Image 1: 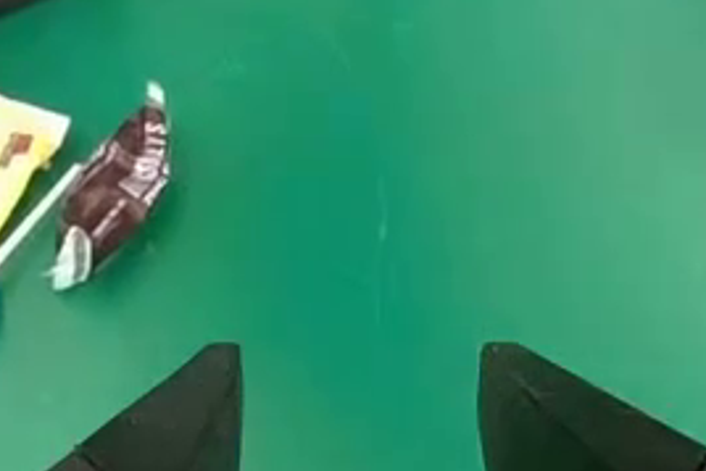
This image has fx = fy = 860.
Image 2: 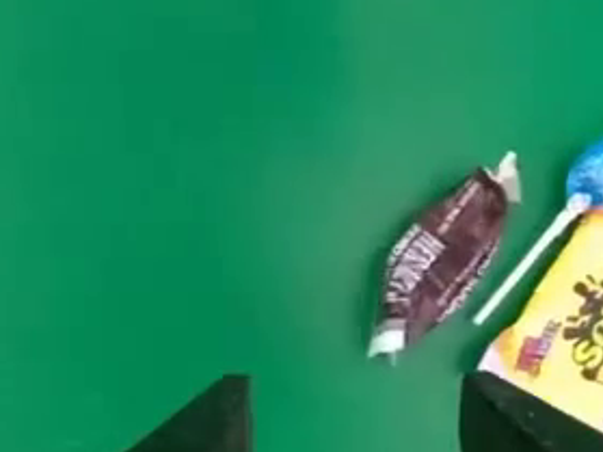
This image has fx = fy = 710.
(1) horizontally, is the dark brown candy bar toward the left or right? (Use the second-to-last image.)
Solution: left
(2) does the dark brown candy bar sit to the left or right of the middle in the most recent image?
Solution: right
